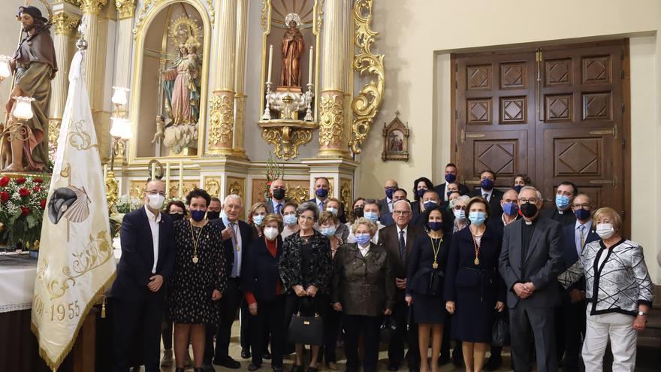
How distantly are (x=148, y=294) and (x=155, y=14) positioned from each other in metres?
6.99

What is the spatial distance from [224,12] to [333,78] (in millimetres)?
2062

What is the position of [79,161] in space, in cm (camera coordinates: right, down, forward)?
(-179, -17, 387)

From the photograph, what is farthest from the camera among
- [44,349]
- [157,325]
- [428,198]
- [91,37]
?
[91,37]

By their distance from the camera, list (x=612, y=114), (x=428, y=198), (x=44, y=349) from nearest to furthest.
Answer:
1. (x=44, y=349)
2. (x=428, y=198)
3. (x=612, y=114)

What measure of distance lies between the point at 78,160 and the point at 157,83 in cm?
666

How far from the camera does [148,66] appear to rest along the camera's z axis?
396 inches

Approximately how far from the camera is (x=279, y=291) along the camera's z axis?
4.93 meters

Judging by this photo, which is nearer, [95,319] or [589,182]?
[95,319]

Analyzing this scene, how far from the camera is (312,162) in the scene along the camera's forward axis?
7992 millimetres

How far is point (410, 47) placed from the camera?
27.7 ft

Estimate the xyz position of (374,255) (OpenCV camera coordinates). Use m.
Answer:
(0.39, 0.62, 4.81)

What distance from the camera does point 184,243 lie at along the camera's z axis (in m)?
4.52

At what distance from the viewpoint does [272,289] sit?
16.0 feet

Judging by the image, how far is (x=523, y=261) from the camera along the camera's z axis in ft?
14.6

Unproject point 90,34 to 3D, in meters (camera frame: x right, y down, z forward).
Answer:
(-4.43, -2.80, 10.00)

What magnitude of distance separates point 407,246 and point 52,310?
9.82 feet

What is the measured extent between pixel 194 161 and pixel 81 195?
4.46 meters

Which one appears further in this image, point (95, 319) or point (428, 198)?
point (428, 198)

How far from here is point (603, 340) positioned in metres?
4.31

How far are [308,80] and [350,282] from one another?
4742 millimetres

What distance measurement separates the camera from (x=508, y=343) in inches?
183
